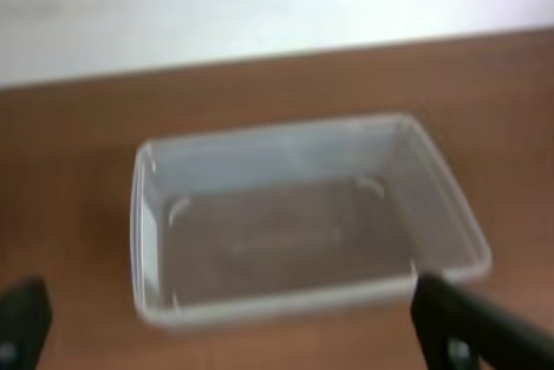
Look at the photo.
How long is the container at (297, 215) at its longest point (inches)?
Around 12.6 in, longest side.
How far away does the container at (297, 215) sit from the point where this was shot (inches)?
Depth: 18.5 in.
